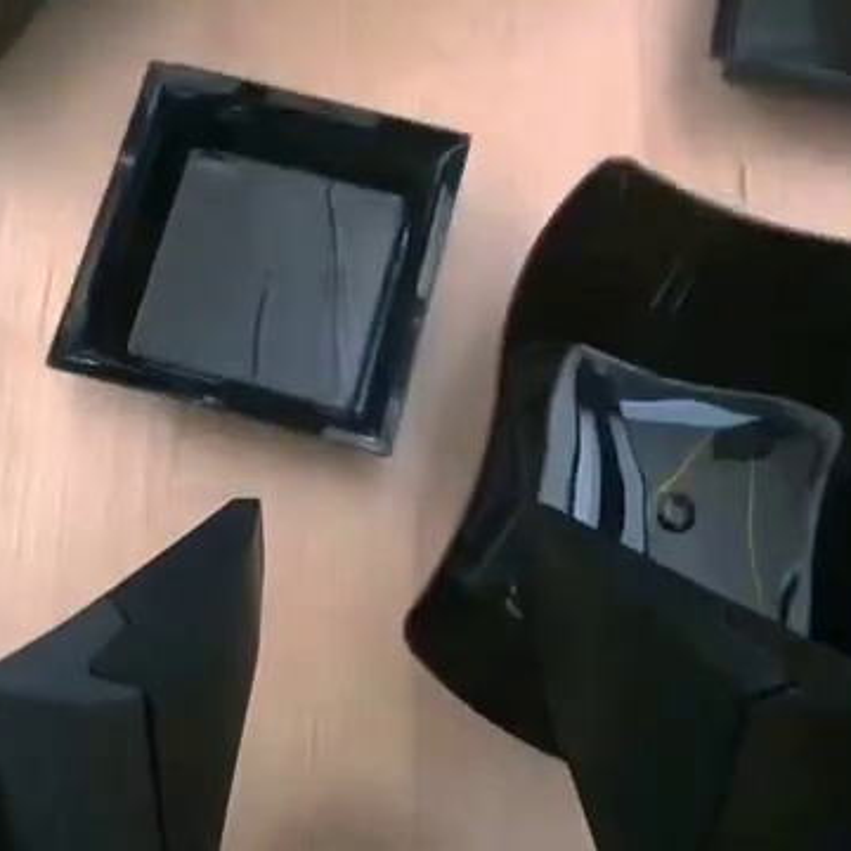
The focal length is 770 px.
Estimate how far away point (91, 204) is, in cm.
16.0
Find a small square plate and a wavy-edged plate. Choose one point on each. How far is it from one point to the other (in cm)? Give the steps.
Small square plate: at (270, 249), depth ≈ 15.0 cm
Wavy-edged plate: at (814, 473), depth ≈ 13.5 cm
Difference in the image plane ≈ 10.6 cm
Depth difference = 15.0 − 13.5 = 1.5 cm
Straight-line distance = √(difference in the image plane² + depth difference²) = √(10.6² + 1.5²) = 10.7 cm
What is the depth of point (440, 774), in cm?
13.7
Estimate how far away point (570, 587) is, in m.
0.09
